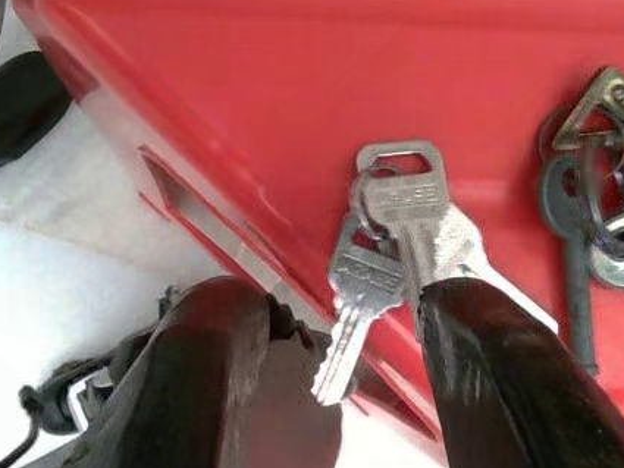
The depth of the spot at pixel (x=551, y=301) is one hundred forty-seven millimetres.
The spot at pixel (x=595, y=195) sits one hundred thirty-six millimetres from the camera.
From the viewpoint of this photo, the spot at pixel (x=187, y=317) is eighty-two millimetres away.
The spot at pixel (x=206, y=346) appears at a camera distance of seventy-two millimetres.
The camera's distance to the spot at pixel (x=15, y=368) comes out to five hundred sixty-two millimetres.
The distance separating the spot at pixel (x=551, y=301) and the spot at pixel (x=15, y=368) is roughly five hundred fifty-five millimetres.
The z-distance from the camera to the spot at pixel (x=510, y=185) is one hundred forty-four millimetres.
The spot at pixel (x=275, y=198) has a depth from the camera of one hundred forty-three millimetres.
